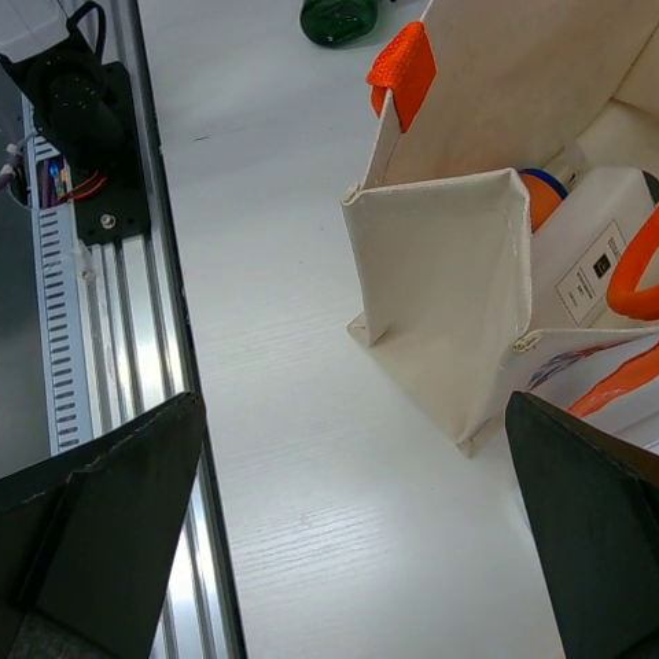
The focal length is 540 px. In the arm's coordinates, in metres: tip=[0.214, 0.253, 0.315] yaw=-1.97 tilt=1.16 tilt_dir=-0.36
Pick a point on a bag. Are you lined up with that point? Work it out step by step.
Bag: at (486, 85)
Spot straight below the gripper: (388, 463)
Offset right in the picture: about 0.071 m
Offset up in the picture: about 0.222 m
Picture right, in the arm's axes = (cos(yaw), sin(yaw)) = (cos(-1.97), sin(-1.97)) = (-0.389, -0.921)
Picture up, in the arm's axes = (-sin(yaw), cos(yaw)) = (0.921, -0.389)
Move = offset right * picture right + offset up * picture up = 0.071 * (-0.389, -0.921) + 0.222 * (0.921, -0.389) = (0.177, -0.152) m
Goal = tip + move = (0.214, 0.253) + (0.177, -0.152) = (0.391, 0.101) m
Distance to move = sqrt(0.177^2 + (-0.152)^2) = 0.233 m
Lined up (within 0.02 m)? 0.233 >= 0.02, so no
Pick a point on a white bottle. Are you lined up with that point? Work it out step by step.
White bottle: at (578, 246)
Spot straight below the gripper: (388, 463)
Offset right in the picture: about 0.146 m
Offset up in the picture: about 0.150 m
Picture right, in the arm's axes = (cos(yaw), sin(yaw)) = (cos(-1.97), sin(-1.97)) = (-0.389, -0.921)
Picture up, in the arm's axes = (-sin(yaw), cos(yaw)) = (0.921, -0.389)
Move = offset right * picture right + offset up * picture up = 0.146 * (-0.389, -0.921) + 0.150 * (0.921, -0.389) = (0.081, -0.193) m
Goal = tip + move = (0.214, 0.253) + (0.081, -0.193) = (0.295, 0.060) m
Distance to move = sqrt(0.081^2 + (-0.193)^2) = 0.209 m
Lined up (within 0.02 m)? 0.209 >= 0.02, so no
